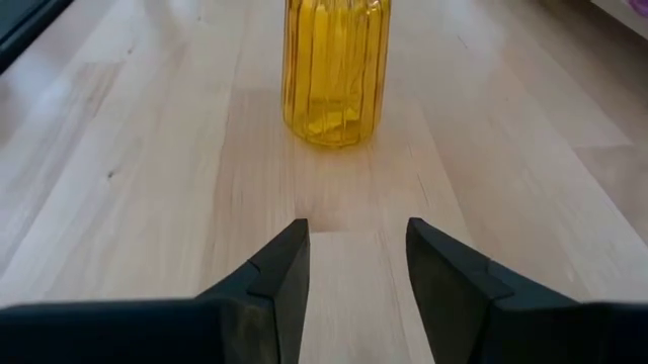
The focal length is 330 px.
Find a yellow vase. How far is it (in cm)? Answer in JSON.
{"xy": [336, 28], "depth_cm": 17.1}
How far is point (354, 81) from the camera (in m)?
0.19
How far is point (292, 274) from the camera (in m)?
0.07
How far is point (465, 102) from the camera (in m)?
0.25
